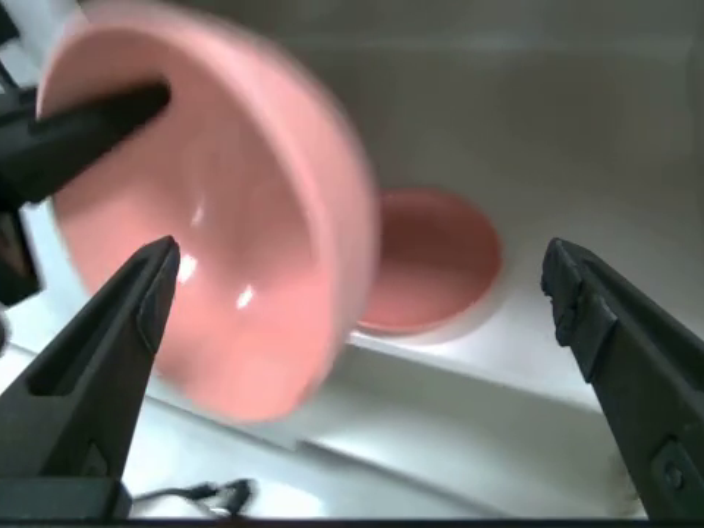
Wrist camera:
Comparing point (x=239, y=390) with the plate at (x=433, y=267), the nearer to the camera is point (x=239, y=390).
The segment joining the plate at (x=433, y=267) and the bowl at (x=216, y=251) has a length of 0.209 meters.
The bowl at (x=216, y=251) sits 0.212 meters from the camera.
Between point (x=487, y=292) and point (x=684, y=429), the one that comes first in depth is point (x=684, y=429).
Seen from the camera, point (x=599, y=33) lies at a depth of 0.594 meters.
